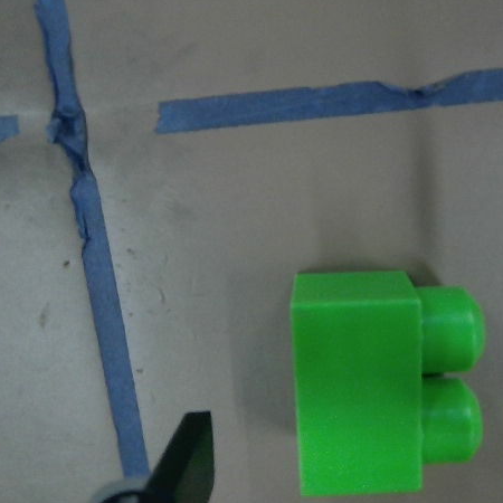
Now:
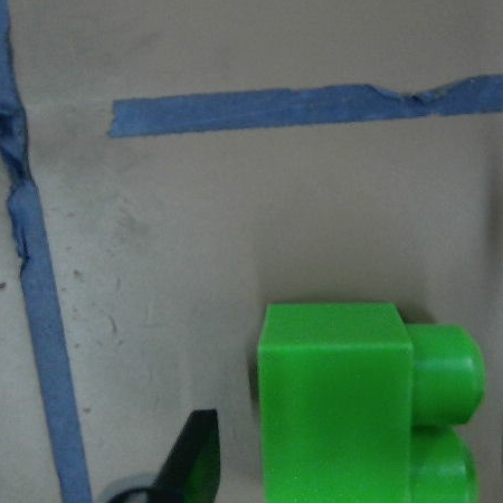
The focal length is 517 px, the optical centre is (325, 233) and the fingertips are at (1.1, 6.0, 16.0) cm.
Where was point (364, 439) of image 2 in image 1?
[381, 383]
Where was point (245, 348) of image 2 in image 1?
[276, 312]
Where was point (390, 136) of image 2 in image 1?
[397, 126]
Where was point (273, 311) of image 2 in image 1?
[300, 278]
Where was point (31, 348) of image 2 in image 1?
[92, 317]
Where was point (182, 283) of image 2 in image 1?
[221, 257]
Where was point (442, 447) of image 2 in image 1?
[449, 392]
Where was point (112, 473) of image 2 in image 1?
[162, 426]
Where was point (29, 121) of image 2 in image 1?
[88, 121]
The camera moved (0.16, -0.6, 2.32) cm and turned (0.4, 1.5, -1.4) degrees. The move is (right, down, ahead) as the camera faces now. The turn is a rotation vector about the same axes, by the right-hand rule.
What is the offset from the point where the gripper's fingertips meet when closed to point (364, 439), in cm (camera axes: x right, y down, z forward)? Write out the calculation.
In image 1: (381, 383)
Lens distortion: small
Without the rotation = (381, 383) rotated by (-0.4, -1.5, 1.4) degrees = (364, 388)
Parallax in y = 388 - 439 = -51 px
Pixels from centre = 388 - 233 = 155 px
Depth = (focal length · move down - pixels from centre · move ahead) / parallax = (517 · (-0.6) - 155 · 2.32) / (-51) = (-310.2 - 359.6) / (-51) = -669.8 / (-51) = 13.1 cm
Right of the camera = (x - centre x) · depth / focal length = (364 - 325) · 13.1 / 517 = 1.0 cm
Down from the camera = (y - centre y) · depth / focal length = (439 - 233) · 13.1 / 517 = 5.2 cm
Offset = (right, down, depth) - fingertips = (1.0, 5.2, 13.1) - (1.1, 6.0, 16.0) = (-0.1, -0.8, -2.9) cm
Between the fingers? maybe
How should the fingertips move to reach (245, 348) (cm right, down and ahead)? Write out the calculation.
In image 1: (276, 312)
Lens distortion: small
Without the rotation = (276, 312) rotated by (-0.4, -1.5, 1.4) degrees = (260, 315)
Parallax in y = 315 - 348 = -33 px
Pixels from centre = 315 - 233 = 82 px
Depth = (focal length · move down - pixels from centre · move ahead) / parallax = (517 · (-0.6) - 82 · 2.32) / (-33) = (-310.2 - 190.24) / (-33) = -500.44 / (-33) = 15.2 cm
Right of the camera = (x - centre x) · depth / focal length = (245 - 325) · 15.2 / 517 = -2.4 cm
Down from the camera = (y - centre y) · depth / focal length = (348 - 233) · 15.2 / 517 = 3.4 cm
Offset = (right, down, depth) - fingertips = (-2.4, 3.4, 15.2) - (1.1, 6.0, 16.0) = (-3.5, -2.6, -0.8) cm
Between the fingers? no
